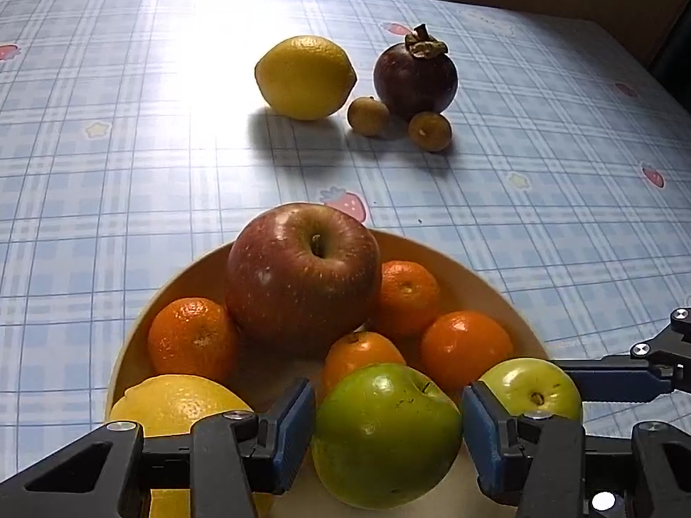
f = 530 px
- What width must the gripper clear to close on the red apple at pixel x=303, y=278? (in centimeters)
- approximately 6.1 cm
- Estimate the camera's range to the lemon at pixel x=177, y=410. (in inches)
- approximately 6.0 in
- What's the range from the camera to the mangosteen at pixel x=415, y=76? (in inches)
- approximately 13.2 in
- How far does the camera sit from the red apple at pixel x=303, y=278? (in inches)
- approximately 7.5 in
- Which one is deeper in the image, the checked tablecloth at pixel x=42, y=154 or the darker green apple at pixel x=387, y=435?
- the checked tablecloth
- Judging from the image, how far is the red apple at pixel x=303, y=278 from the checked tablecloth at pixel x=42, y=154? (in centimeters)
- approximately 20.2 cm
